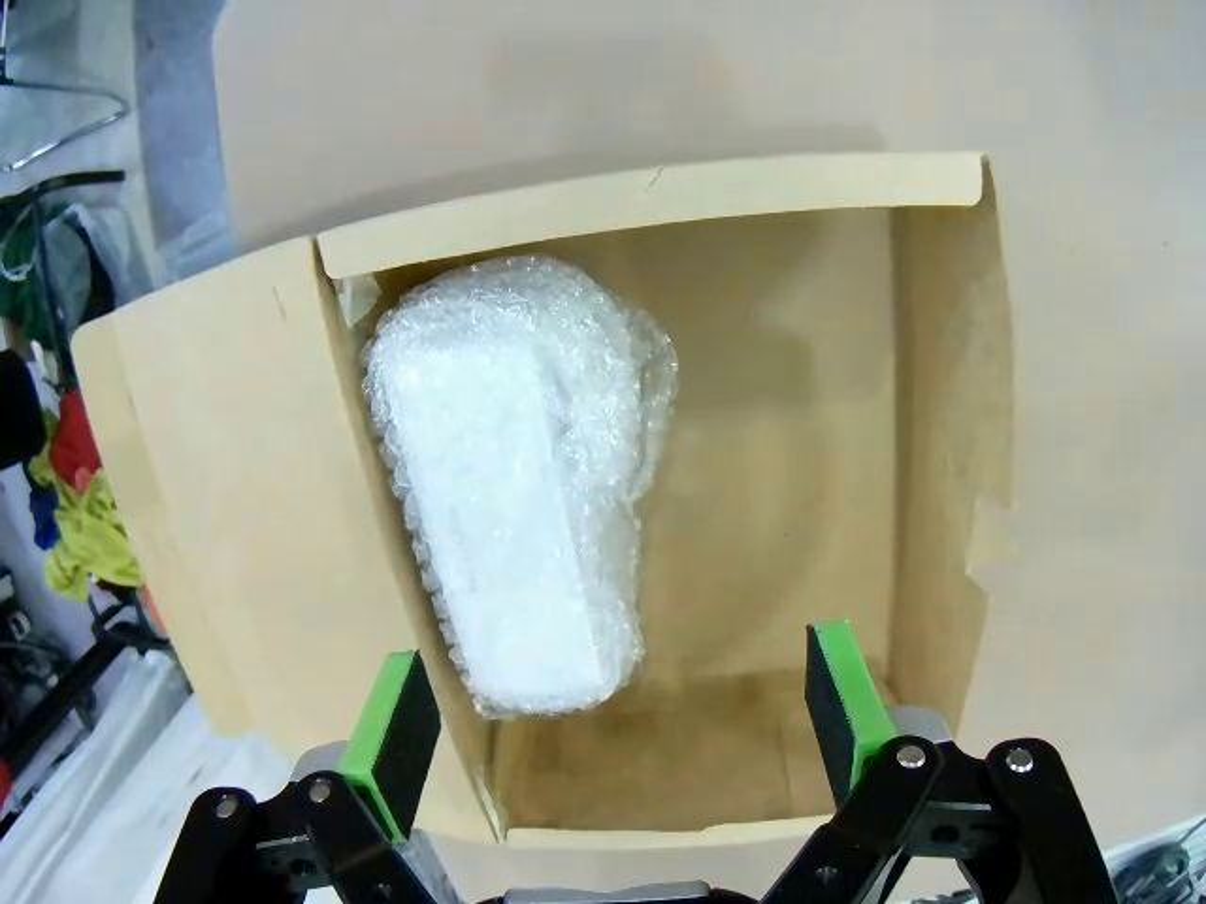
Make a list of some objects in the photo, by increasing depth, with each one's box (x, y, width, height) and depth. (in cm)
1. bubble wrapped package: [366, 256, 310, 462]; 18.7 cm
2. brown cardboard box: [73, 154, 941, 692]; 25.0 cm
3. red cloth: [49, 390, 53, 103]; 106.1 cm
4. yellow cloth: [28, 443, 115, 160]; 108.9 cm

